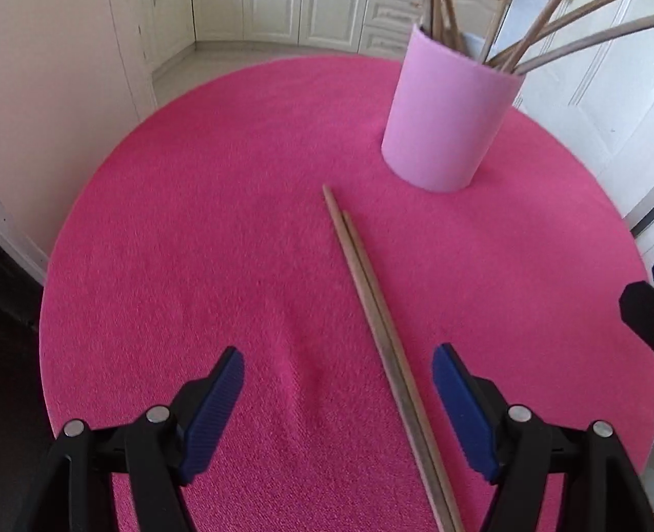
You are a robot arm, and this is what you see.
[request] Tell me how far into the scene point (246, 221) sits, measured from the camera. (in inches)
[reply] 7.3
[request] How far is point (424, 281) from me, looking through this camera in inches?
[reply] 7.0
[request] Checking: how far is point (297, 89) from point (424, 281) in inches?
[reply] 8.8
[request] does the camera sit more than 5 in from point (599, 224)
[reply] yes
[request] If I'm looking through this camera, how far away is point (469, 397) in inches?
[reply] 3.2
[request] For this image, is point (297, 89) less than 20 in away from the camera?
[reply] yes
